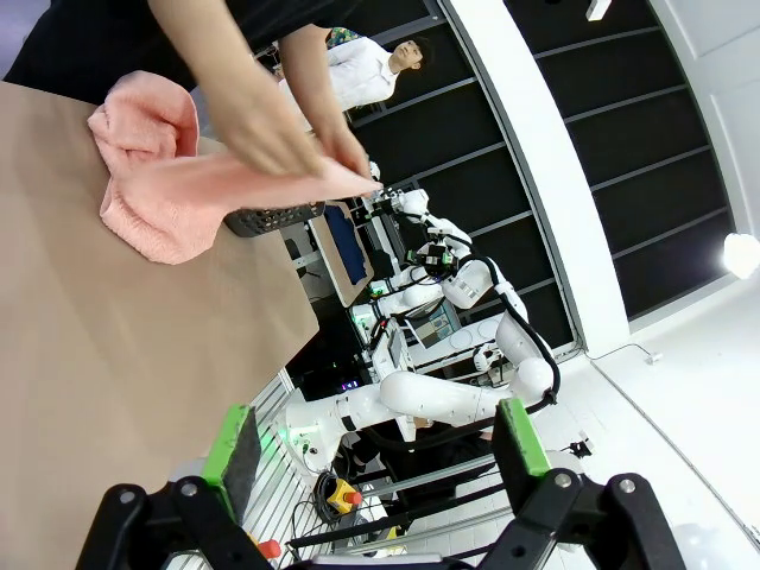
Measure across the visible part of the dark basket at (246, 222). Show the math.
Real span ≈ 20.7 cm
Opposite edges: (227, 225), (316, 216)
Span in pixels = √((316 - 227)² + (225 - 216)²) = 89 px
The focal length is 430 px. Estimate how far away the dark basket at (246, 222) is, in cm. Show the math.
Depth = focal length × real span / span in pixels = 430 × 20.7 / 89 = 100.0 cm
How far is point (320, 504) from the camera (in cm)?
109.4
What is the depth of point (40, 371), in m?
0.353
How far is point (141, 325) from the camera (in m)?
0.551
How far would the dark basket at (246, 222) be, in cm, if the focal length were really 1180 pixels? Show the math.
Depth = focal length × real span / span in pixels = 1180 × 20.7 / 89 = 274.4 cm
